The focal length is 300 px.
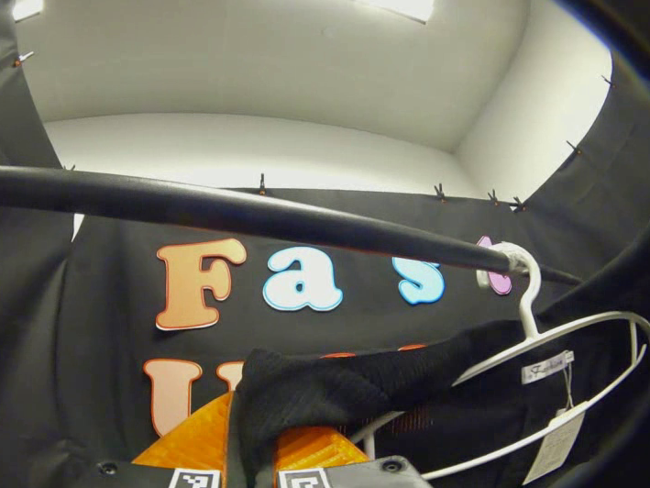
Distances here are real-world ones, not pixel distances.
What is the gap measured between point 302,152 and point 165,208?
1807 mm

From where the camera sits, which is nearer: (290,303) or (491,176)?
(290,303)

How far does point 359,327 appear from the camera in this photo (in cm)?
77.7

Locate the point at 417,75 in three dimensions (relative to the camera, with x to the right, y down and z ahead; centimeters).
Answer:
(77.8, -138.1, 176.6)

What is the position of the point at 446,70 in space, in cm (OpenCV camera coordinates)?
(101.6, -143.0, 168.3)

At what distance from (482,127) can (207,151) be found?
2.054 m

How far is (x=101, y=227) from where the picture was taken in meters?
0.774

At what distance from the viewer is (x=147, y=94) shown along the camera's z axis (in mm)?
1629

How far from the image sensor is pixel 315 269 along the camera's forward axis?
33.47 inches

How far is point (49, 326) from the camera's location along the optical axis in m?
0.513

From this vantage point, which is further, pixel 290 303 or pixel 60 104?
pixel 60 104

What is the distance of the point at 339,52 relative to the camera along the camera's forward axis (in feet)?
5.320

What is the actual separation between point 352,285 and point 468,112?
2161mm

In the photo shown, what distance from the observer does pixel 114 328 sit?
0.635 metres

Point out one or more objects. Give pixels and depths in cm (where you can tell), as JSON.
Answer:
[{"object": "black rail", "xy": [179, 204], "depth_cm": 9.8}, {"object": "black knit garment", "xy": [325, 392]}]

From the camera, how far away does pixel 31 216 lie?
50.7 cm

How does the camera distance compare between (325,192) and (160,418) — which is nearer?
(160,418)

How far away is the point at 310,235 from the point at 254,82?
7.035 ft
